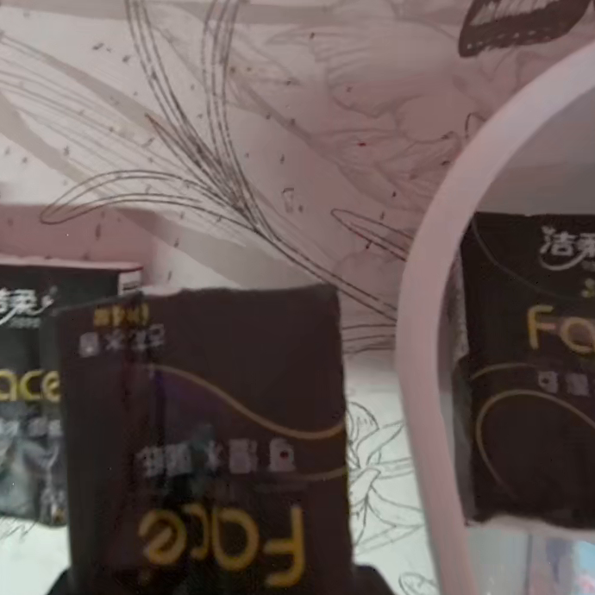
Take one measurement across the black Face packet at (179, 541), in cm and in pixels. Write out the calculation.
Actual size ≈ 4.0 cm
Edges: (70, 546), (350, 535)
Size in pixels = √((350 - 70)² + (546 - 535)²) = 280 px
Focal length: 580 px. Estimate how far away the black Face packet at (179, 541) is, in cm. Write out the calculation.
Distance from the camera = focal length × actual size / size in pixels = 580 × 4.0 / 280 = 8.3 cm
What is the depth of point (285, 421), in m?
0.080
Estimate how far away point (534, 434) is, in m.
0.112
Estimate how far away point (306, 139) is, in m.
0.157
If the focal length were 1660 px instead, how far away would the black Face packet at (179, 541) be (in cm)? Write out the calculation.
Distance from the camera = focal length × actual size / size in pixels = 1660 × 4.0 / 280 = 23.7 cm
